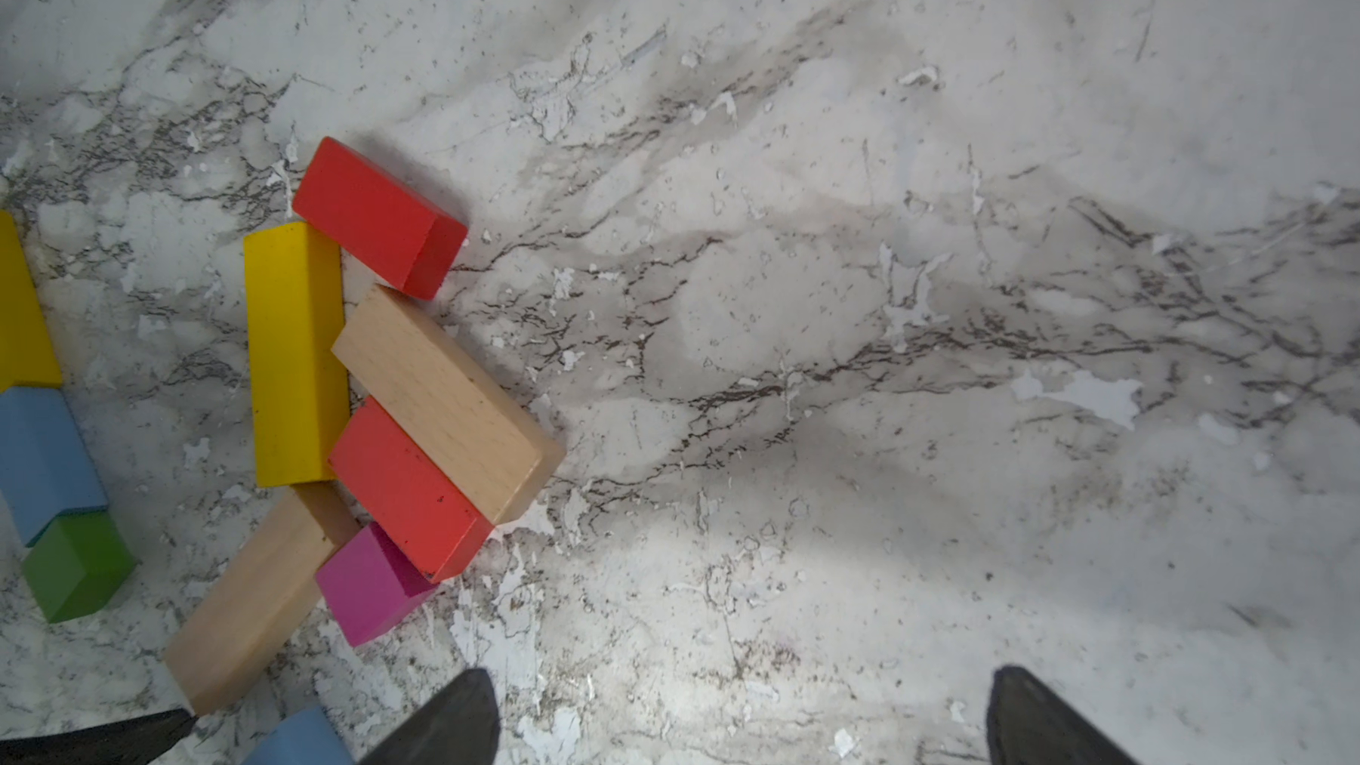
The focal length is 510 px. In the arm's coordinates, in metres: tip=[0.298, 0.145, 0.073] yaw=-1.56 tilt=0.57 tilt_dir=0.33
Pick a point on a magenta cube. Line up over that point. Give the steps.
Magenta cube: at (374, 587)
Spot straight below the gripper: (773, 600)
Gap right in the image ≈ -0.139 m
Gap up in the image ≈ -0.001 m
Image right, in the arm's axes = (cos(yaw), sin(yaw)) = (cos(-1.56), sin(-1.56)) = (0.011, -1.000)
Image up, in the arm's axes = (-sin(yaw), cos(yaw)) = (1.000, 0.011)
Move = gap right × image right + gap up × image up = -0.139 × (0.011, -1.000) + (-0.001) × (1.000, 0.011) = (-0.003, 0.139) m
New position = tip + move = (0.298, 0.145) + (-0.003, 0.139) = (0.295, 0.284) m
Distance to move = √((-0.003)² + 0.139²) = 0.139 m
Lined up before the move (within 0.02 m)? 0.139 ≥ 0.02, so no
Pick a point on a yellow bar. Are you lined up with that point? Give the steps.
Yellow bar: at (294, 260)
Spot straight below the gripper: (773, 600)
Gap right in the image ≈ -0.178 m
Gap up in the image ≈ 0.110 m
Image right, in the arm's axes = (cos(yaw), sin(yaw)) = (cos(-1.56), sin(-1.56)) = (0.011, -1.000)
Image up, in the arm's axes = (-sin(yaw), cos(yaw)) = (1.000, 0.011)
Move = gap right × image right + gap up × image up = -0.178 × (0.011, -1.000) + 0.110 × (1.000, 0.011) = (0.108, 0.179) m
New position = tip + move = (0.298, 0.145) + (0.108, 0.179) = (0.406, 0.324) m
Distance to move = √(0.108² + 0.179²) = 0.209 m
Lined up (within 0.02 m)? 0.209 ≥ 0.02, so no
